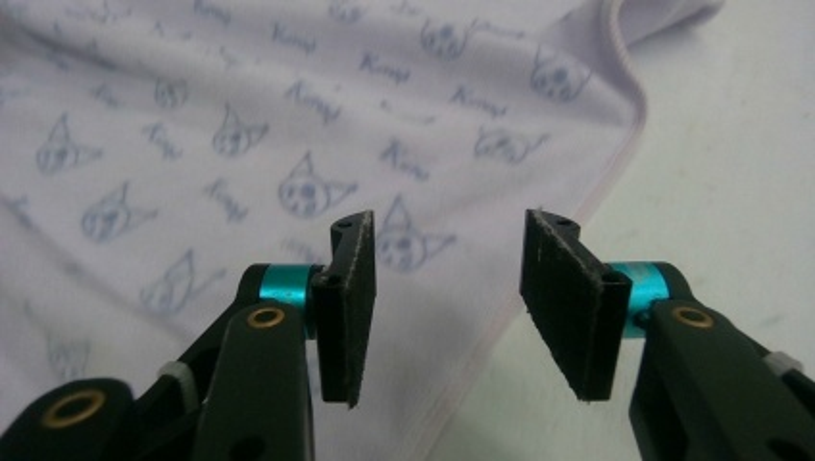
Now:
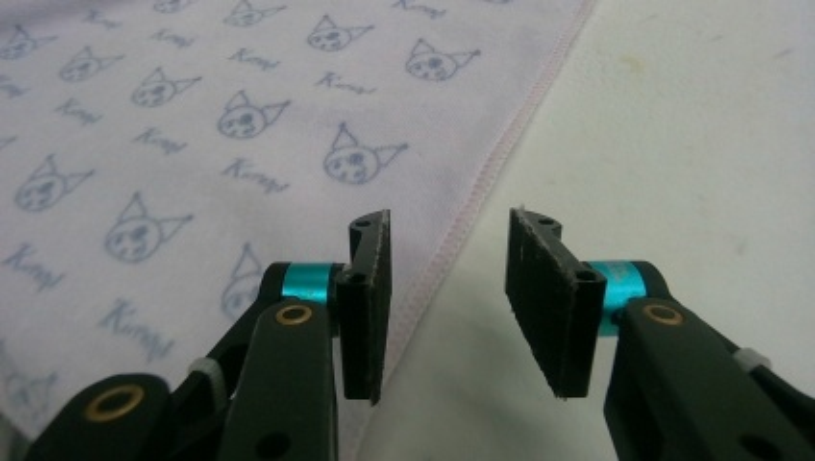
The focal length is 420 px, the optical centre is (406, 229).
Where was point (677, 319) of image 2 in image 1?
on the gripper
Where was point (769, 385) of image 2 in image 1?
on the gripper
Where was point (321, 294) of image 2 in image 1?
on the gripper
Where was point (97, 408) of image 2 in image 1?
on the gripper
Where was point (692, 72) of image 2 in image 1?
hidden
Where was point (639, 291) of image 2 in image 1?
on the gripper
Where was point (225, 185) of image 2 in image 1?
hidden
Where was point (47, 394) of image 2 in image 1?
out of view
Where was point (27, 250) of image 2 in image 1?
out of view
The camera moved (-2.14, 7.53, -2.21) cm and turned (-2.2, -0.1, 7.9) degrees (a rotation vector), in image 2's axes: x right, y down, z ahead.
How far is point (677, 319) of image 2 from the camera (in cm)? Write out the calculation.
In image 1: it moves with the camera, so can't triangulate
Depth by eye ≈ 6.5 cm
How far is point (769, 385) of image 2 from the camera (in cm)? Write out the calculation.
In image 1: it moves with the camera, so can't triangulate
Depth by eye ≈ 5.8 cm
